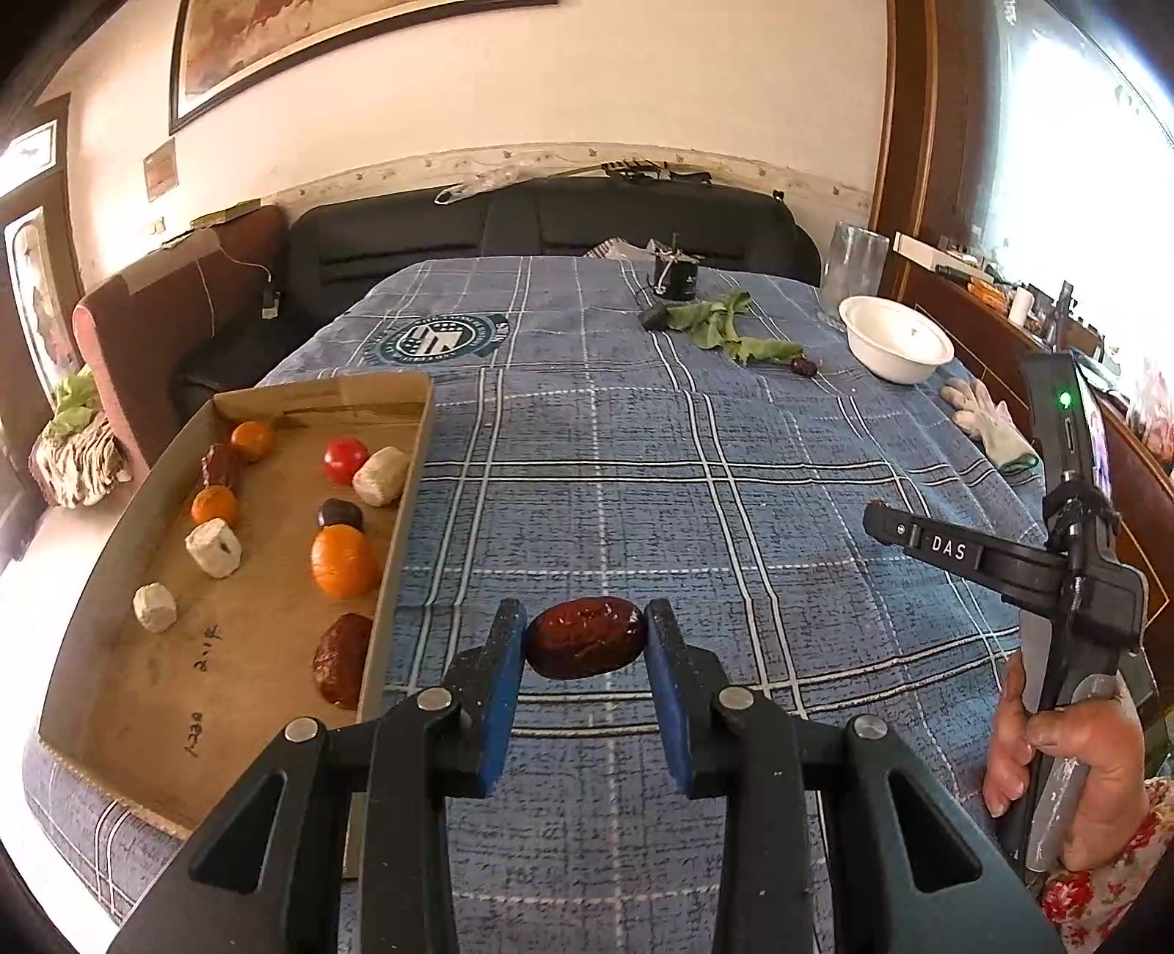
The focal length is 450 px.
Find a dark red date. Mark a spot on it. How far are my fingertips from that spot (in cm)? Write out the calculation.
Where the fingertips would meet: pixel (584, 612), depth ~ 13.1 cm
Dark red date: pixel (585, 637), depth ~ 10.9 cm
Forward = object depth - fingertip depth = 10.9 - 13.1 = -2.2 cm
Right of the fingertips ~ 0.0 cm
Down from the fingertips ~ 0.1 cm
Total distance = sqrt(forward**2 + right**2 + down**2) = sqrt((-2.2)**2 + 0.0**2 + 0.1**2) = 2.2 cm
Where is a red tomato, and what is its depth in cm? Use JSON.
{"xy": [345, 459], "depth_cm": 24.7}
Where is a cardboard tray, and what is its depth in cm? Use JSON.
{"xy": [243, 646], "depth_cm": 16.7}
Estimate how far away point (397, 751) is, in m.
0.062
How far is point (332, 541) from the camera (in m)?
0.187
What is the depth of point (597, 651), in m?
0.108
